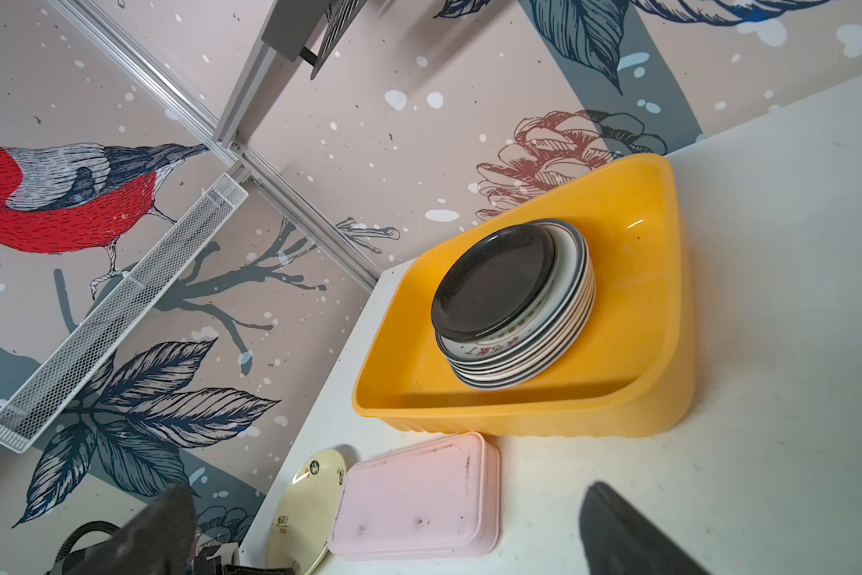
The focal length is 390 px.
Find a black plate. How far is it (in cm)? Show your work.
Pixel: (497, 277)
Edges: (438, 333), (548, 231)
Span in pixels = sqrt((548 - 438)^2 + (333 - 231)^2) = 150 px
True span: about 15.1 cm
Depth = focal length * true span / span in pixels = 390 * 15.1 / 150 = 39.3 cm
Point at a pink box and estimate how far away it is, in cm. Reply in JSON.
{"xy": [419, 503], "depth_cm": 35.4}
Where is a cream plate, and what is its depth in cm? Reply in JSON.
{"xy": [303, 517], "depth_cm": 51.9}
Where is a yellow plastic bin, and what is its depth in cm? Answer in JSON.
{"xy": [586, 405], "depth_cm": 24.8}
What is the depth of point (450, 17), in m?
0.460
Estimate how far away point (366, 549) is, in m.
0.370
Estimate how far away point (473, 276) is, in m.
0.456
